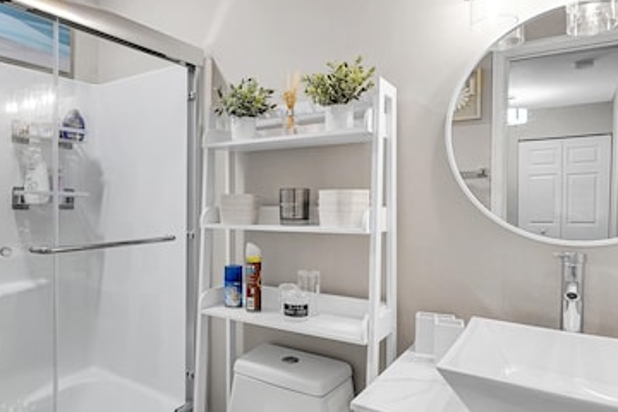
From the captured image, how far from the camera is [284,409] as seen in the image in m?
1.36

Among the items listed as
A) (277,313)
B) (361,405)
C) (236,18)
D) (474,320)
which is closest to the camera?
(361,405)

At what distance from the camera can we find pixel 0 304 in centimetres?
169

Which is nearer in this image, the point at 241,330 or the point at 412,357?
the point at 412,357

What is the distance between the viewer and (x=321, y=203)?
1.36 m

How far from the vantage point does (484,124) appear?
1348 millimetres

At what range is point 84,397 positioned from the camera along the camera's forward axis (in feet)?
6.25

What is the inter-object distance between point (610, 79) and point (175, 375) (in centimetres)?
185

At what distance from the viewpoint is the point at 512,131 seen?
133 centimetres

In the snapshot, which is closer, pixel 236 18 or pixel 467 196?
pixel 467 196

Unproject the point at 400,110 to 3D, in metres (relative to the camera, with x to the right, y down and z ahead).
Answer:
(0.29, -0.31, 1.47)

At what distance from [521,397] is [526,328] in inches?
17.5

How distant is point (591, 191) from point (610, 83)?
28 centimetres

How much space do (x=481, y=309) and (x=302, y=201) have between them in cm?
63

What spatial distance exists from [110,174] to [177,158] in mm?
311

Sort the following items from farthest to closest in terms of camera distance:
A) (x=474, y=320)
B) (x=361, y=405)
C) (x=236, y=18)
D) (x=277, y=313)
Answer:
(x=236, y=18), (x=277, y=313), (x=474, y=320), (x=361, y=405)

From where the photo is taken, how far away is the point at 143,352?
6.43 ft

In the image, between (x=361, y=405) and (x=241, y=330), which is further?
(x=241, y=330)

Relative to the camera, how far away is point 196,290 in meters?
1.87

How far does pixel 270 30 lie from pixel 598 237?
50.4 inches

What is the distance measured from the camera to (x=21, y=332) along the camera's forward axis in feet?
5.73

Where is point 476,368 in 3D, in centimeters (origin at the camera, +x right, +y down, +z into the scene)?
(37, 37, 104)

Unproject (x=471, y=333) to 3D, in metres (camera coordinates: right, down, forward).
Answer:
(0.40, 0.32, 1.15)
